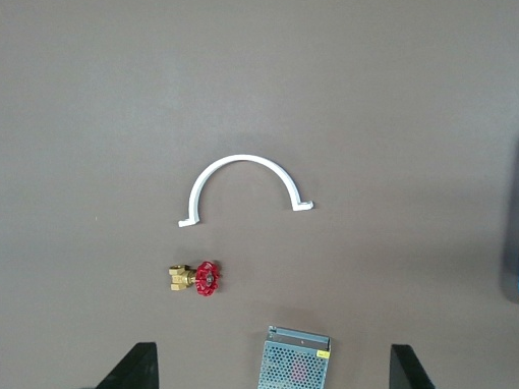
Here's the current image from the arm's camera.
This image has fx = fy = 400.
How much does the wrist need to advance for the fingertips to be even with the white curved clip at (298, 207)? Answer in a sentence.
The forward distance from the fingertips along the approach axis to the white curved clip at (298, 207) is 40.6 centimetres.
